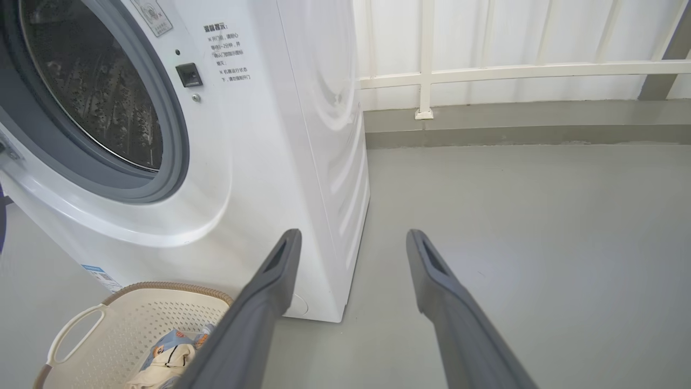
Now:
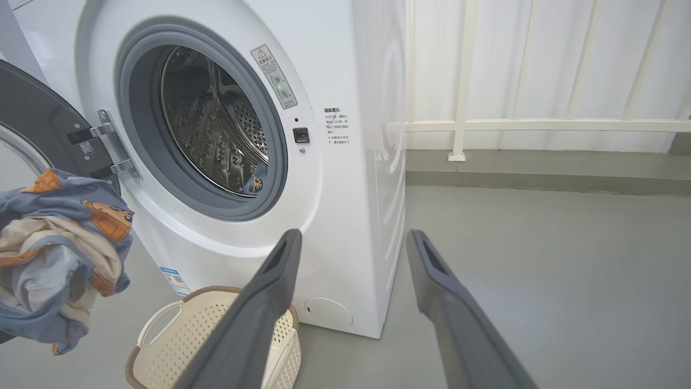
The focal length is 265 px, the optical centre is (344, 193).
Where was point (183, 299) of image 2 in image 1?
[104, 302]
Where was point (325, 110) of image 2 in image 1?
[205, 29]
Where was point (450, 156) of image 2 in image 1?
[417, 114]
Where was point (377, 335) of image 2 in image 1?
[337, 319]
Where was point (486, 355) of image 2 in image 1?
on the gripper
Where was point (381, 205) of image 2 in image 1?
[322, 167]
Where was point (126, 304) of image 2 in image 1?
[59, 309]
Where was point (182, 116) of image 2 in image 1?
[71, 77]
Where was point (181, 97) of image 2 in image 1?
[65, 52]
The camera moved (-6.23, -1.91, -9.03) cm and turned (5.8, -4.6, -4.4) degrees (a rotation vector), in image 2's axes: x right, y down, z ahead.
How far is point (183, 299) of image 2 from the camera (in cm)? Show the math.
In image 1: (104, 302)
Lens distortion: too large to triangulate
Depth: about 55.3 cm
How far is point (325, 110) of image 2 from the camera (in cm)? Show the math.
In image 1: (205, 29)
Lens distortion: small
With the camera's turn undone = (205, 29) rotated by (-5.8, 4.6, 4.4) degrees = (248, 61)
Shift in x = 248 - 325 = -77 px
Pixels from centre = 248 - 344 = -96 px
Depth = (focal length * move right - pixels from centre * move ahead) / shift = (265 * (-6.23) - (-96) * (-9.03)) / (-77) = (-1650.95 - 866.88) / (-77) = -2517.83 / (-77) = 32.7 cm
